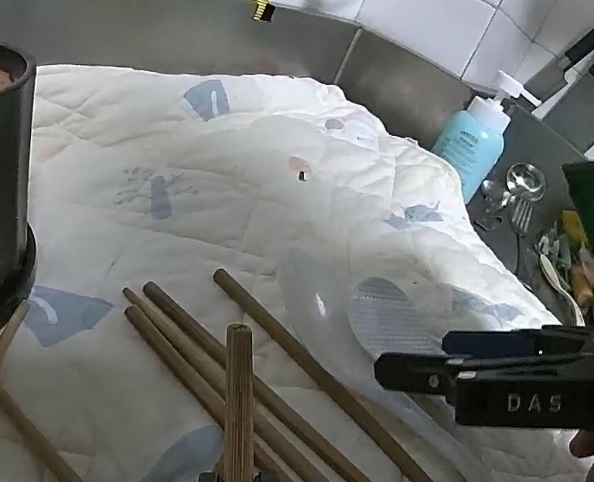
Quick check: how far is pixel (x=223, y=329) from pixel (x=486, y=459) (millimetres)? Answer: Somewhere around 163mm.
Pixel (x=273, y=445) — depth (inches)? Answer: It's about 7.4in away.
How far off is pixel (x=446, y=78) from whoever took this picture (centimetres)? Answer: It's roughly 54.2cm from the lens.
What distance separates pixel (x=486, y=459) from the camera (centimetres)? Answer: Its depth is about 23.1cm.
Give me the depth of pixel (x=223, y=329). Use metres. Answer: It's about 0.235m away.
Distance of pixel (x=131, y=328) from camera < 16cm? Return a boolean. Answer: False
